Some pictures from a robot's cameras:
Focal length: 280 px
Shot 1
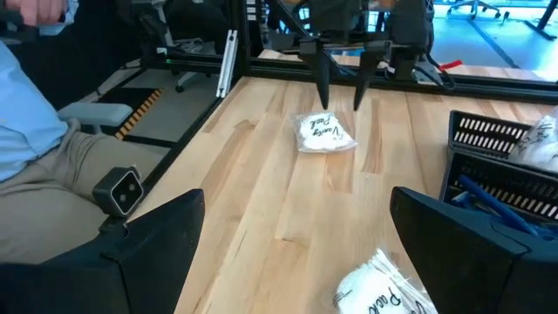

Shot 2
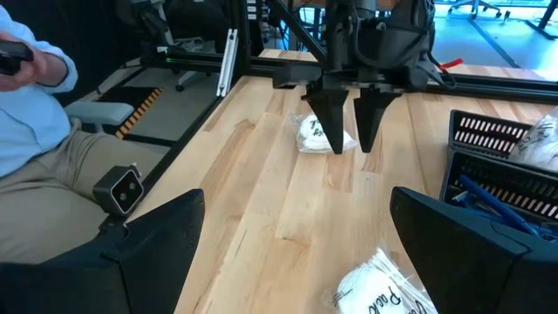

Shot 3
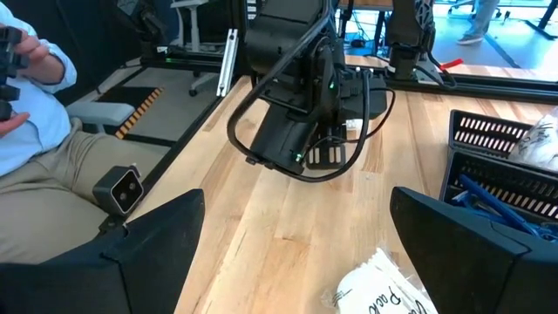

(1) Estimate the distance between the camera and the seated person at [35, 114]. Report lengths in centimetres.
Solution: 65.7 centimetres.
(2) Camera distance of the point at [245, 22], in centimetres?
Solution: 61.4 centimetres.
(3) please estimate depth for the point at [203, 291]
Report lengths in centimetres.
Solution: 28.8 centimetres.
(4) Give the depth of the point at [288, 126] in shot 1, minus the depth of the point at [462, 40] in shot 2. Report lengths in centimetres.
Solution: -273.9 centimetres.
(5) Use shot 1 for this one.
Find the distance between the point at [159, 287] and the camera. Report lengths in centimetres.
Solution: 7.4 centimetres.
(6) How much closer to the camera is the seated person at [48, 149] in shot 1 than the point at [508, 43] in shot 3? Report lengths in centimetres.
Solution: 247.7 centimetres.
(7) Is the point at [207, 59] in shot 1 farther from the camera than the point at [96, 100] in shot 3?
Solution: No.
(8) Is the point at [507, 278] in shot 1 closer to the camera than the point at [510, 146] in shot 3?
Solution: Yes.
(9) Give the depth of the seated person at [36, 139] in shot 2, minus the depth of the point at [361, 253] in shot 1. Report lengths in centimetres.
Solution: 34.2 centimetres.
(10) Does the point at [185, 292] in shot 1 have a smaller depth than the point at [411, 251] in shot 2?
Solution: No.
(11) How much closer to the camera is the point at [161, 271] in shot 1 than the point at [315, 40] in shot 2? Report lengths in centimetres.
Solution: 53.3 centimetres.
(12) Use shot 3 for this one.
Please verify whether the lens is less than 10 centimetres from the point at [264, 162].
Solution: No.
